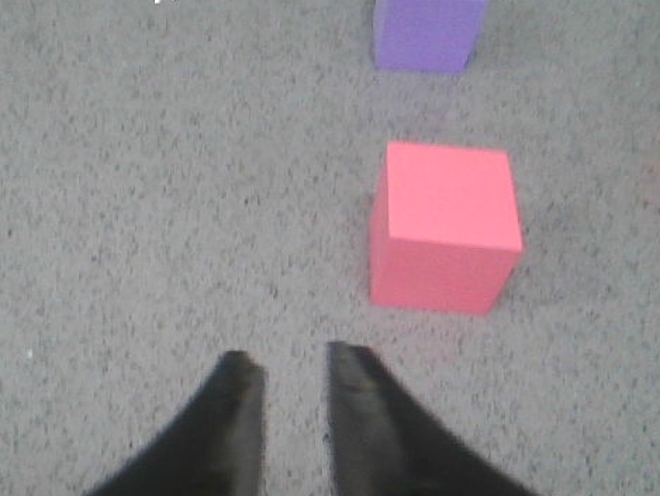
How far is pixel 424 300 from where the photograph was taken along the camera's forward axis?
356 millimetres

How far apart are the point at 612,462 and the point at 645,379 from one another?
0.163ft

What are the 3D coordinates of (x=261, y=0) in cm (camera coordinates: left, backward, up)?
(5.0, -50.0, 17.9)

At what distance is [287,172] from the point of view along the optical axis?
0.41 meters

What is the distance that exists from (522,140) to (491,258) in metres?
0.15

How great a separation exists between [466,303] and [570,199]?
0.364 ft

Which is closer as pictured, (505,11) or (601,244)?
(601,244)

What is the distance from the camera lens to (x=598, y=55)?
0.50 meters

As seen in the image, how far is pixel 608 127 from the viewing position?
0.46m

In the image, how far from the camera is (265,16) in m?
0.49

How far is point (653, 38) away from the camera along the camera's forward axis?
517 mm

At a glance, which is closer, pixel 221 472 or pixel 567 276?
pixel 221 472

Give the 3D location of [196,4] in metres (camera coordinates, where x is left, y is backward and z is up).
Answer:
(0.095, -0.490, 0.173)

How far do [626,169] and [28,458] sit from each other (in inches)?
14.51

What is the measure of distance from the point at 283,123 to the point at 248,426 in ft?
1.16

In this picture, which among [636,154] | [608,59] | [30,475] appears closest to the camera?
[30,475]

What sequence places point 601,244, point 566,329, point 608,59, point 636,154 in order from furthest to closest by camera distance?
1. point 608,59
2. point 636,154
3. point 601,244
4. point 566,329

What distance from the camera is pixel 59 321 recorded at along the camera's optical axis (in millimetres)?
336

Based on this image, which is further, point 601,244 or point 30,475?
point 601,244

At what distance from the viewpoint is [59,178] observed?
15.24 inches

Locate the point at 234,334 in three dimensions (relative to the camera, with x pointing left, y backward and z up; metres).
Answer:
(0.048, -0.342, -0.043)

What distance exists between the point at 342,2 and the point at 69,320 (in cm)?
30.8

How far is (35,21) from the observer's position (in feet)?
1.52
